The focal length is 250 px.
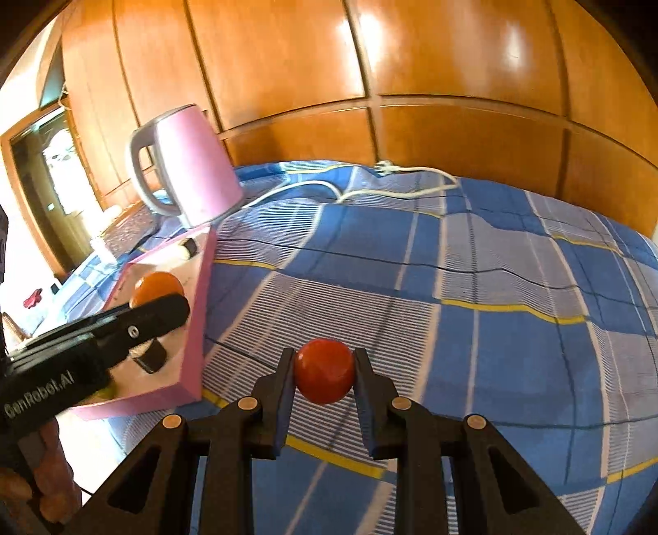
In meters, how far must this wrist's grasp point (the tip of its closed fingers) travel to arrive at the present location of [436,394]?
0.086

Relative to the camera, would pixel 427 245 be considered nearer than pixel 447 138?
Yes

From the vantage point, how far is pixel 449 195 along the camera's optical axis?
327 mm

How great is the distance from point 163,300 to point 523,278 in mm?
303

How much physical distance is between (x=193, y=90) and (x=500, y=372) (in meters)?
0.799

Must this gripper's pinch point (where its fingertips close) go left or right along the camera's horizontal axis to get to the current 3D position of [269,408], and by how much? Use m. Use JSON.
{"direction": "left", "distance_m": 0.019}

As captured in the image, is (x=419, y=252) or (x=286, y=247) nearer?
(x=419, y=252)

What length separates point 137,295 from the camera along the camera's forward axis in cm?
11.5

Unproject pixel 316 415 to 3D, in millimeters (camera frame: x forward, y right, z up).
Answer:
(154, -4, -86)

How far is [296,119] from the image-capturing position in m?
0.443

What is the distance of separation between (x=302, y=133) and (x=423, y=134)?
0.810ft

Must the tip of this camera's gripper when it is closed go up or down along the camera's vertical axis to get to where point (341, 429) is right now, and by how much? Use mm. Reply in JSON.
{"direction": "down", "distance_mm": 54}

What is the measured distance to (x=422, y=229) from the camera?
0.295 meters

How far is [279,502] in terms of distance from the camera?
111mm

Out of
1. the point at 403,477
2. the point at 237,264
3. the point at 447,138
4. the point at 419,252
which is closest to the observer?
the point at 403,477

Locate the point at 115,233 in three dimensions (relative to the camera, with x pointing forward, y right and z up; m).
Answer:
(0.436, -0.490, 0.128)

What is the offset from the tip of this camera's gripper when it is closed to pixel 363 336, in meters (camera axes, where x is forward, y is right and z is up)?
(0.072, 0.032, -0.003)

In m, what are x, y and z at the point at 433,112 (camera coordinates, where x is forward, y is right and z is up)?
(0.338, 0.194, 0.309)

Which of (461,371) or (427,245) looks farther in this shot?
(427,245)

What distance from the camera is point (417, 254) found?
0.872ft

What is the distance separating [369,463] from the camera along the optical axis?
122mm

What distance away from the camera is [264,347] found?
207 millimetres

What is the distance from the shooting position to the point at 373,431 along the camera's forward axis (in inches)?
2.68

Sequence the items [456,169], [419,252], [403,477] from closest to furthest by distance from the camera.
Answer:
1. [403,477]
2. [419,252]
3. [456,169]

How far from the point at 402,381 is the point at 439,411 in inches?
1.39

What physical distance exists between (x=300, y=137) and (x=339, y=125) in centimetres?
9.3

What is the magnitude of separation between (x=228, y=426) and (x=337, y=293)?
188mm
